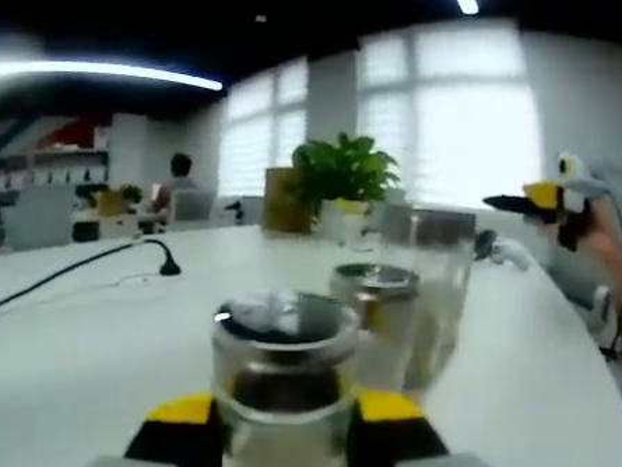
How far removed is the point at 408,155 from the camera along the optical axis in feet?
7.97

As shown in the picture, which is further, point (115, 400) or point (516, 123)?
point (516, 123)

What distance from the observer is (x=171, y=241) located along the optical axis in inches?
31.93

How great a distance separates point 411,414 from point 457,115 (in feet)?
8.53

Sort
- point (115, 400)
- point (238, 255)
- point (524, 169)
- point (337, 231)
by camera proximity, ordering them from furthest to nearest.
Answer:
1. point (524, 169)
2. point (337, 231)
3. point (238, 255)
4. point (115, 400)

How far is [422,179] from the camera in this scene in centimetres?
236.0

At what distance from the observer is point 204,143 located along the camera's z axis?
4.55 m

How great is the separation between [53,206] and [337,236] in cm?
155.0

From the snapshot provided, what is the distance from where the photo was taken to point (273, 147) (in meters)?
3.53

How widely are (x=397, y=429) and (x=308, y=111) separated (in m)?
3.37

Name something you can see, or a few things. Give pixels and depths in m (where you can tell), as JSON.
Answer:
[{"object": "black cable", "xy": [39, 284]}, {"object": "taller clear container", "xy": [442, 284]}, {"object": "potted plant", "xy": [343, 179], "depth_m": 0.945}, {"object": "clear glass seasoning bottle", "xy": [281, 415]}, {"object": "white table", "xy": [27, 381]}]

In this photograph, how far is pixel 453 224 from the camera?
16.7cm

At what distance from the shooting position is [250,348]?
0.07 metres

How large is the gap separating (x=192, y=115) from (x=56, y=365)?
5.62 m

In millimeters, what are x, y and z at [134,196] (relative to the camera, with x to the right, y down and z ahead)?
(-1865, -444, 2706)

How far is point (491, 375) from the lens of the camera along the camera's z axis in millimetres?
178

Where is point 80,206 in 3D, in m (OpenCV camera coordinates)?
(-2.356, -0.358, 2.321)

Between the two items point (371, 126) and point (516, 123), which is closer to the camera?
point (516, 123)
